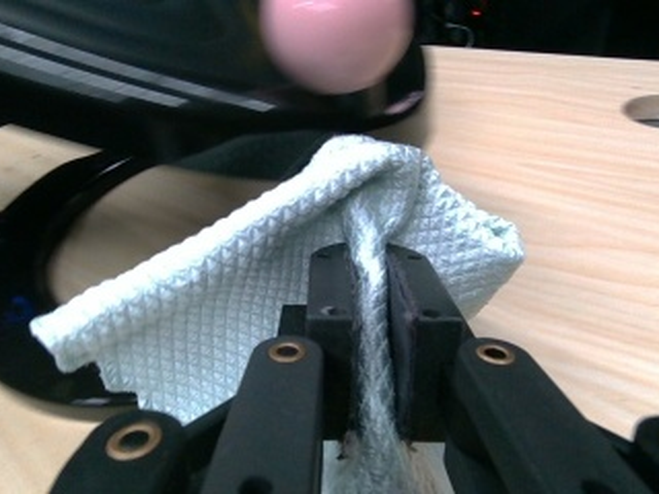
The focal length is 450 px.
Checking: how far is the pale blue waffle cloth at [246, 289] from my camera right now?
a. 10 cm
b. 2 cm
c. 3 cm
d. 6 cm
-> a.
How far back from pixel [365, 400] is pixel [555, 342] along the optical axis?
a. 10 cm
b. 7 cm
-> a.
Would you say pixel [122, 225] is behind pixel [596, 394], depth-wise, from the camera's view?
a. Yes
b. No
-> a.
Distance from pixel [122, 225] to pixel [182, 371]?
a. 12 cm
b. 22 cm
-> b.
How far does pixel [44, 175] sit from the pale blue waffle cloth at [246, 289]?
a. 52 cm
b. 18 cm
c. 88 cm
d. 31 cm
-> d.
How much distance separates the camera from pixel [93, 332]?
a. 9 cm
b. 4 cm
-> a.
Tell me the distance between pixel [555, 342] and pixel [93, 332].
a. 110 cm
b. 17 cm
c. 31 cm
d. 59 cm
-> b.
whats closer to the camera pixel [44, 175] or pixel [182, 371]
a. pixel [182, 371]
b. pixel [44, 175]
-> a.
